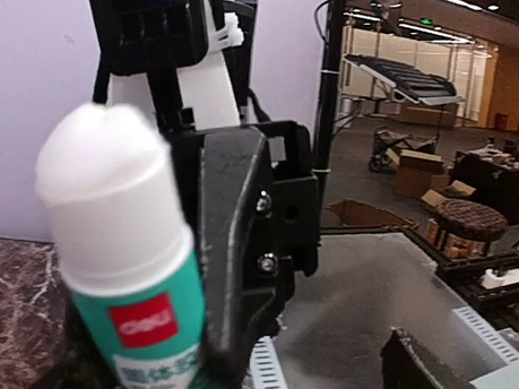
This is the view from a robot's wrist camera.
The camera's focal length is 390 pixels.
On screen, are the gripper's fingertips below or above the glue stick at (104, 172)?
Below
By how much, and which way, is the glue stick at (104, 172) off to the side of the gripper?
Left 0.8 inches
